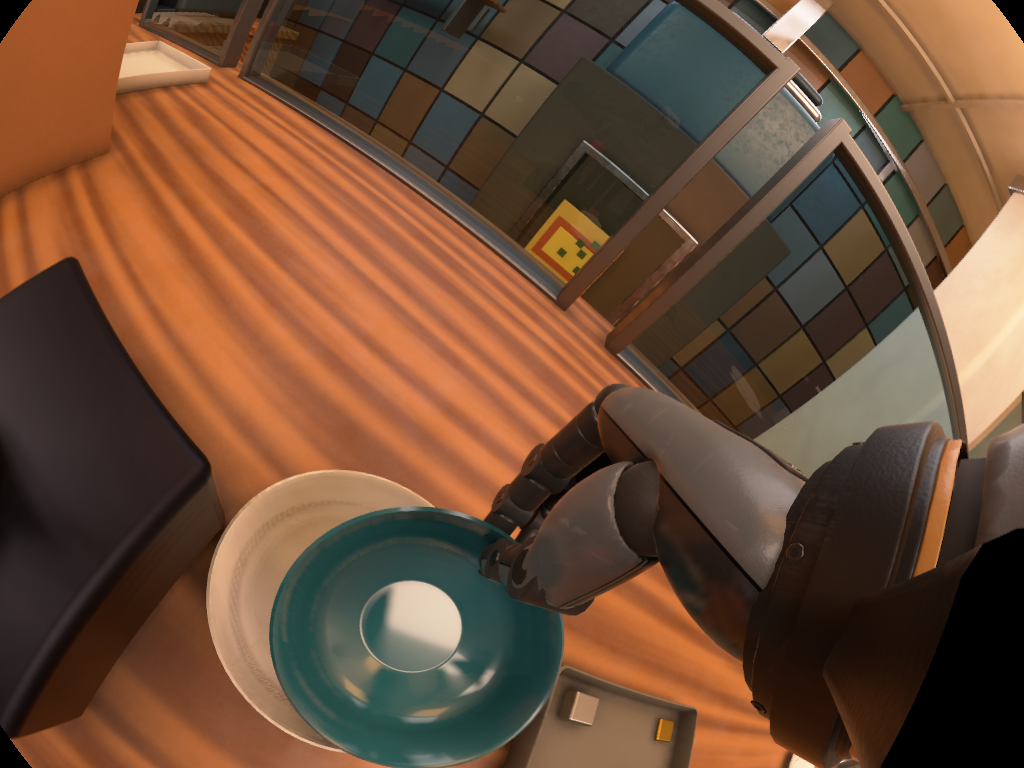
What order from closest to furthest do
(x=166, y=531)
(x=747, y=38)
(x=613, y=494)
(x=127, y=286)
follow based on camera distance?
(x=613, y=494) → (x=166, y=531) → (x=127, y=286) → (x=747, y=38)

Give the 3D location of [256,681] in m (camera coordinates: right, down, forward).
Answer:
(-0.132, 0.154, 0.114)

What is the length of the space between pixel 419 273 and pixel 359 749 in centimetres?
49.8

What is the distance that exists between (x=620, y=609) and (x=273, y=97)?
3.864 ft

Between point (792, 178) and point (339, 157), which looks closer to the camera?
point (792, 178)

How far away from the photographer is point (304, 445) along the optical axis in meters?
0.257

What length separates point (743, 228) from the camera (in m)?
0.483

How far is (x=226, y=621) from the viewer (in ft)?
0.404

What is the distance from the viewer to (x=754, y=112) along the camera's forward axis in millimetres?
374

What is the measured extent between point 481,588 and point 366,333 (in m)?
0.280

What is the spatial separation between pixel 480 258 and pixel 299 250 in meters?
0.315

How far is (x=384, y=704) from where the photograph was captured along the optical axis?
13.4cm

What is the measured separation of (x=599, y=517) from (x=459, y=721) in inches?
6.36

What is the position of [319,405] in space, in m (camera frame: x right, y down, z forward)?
(-0.163, 0.018, 0.285)

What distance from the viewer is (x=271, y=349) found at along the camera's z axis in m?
0.282

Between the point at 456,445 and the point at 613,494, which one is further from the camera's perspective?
the point at 456,445

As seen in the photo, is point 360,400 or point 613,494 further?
point 360,400

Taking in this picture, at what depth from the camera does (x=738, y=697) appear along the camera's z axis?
0.331 meters

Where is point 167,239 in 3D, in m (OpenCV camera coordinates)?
(-0.371, -0.156, 0.254)

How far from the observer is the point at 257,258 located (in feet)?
1.061

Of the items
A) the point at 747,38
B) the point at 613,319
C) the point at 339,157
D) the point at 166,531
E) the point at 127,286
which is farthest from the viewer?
the point at 613,319

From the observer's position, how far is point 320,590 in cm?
14.4

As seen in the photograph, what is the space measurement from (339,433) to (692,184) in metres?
1.798
